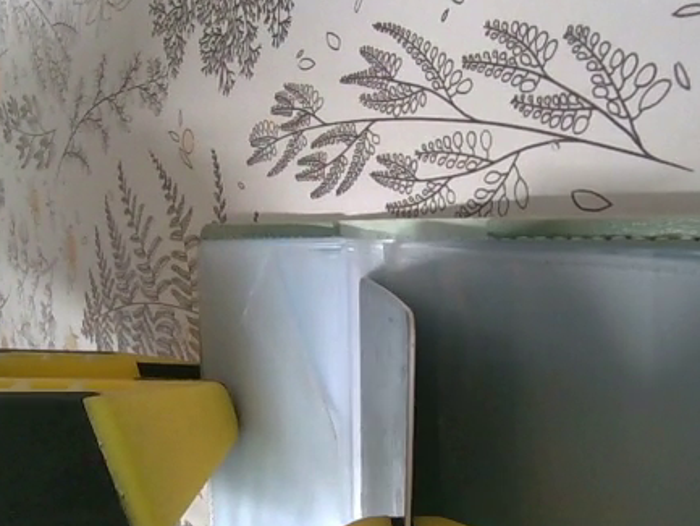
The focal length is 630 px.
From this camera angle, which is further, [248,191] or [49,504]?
[248,191]

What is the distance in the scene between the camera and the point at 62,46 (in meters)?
0.279

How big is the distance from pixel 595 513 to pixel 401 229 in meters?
0.061

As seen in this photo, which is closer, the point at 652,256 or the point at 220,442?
the point at 652,256

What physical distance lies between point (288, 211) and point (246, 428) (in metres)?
0.057

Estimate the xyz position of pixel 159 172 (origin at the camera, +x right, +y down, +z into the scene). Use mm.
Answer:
(-61, -29, 210)

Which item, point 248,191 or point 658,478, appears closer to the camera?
point 658,478

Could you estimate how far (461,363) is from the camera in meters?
0.106

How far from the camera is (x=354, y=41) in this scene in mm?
132

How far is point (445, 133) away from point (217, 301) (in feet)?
0.291

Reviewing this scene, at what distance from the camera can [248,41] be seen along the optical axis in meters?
0.164

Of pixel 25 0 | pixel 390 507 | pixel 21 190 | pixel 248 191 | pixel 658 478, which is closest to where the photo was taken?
pixel 658 478

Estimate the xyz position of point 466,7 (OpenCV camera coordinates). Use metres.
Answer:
(0.020, -0.043, 0.109)

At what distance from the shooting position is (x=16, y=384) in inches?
5.46

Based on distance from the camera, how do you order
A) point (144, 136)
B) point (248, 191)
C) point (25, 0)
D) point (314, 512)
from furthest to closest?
1. point (25, 0)
2. point (144, 136)
3. point (248, 191)
4. point (314, 512)

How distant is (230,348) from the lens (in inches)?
6.69

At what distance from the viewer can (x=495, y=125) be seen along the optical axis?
10.5 cm

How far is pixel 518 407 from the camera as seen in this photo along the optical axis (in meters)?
0.096

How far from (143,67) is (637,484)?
195mm

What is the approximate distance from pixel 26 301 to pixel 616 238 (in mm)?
349

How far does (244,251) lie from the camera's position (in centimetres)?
16.4

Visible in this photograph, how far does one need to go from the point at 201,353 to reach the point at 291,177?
6.2 centimetres

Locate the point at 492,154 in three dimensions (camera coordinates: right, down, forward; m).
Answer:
(0.024, -0.018, 0.106)
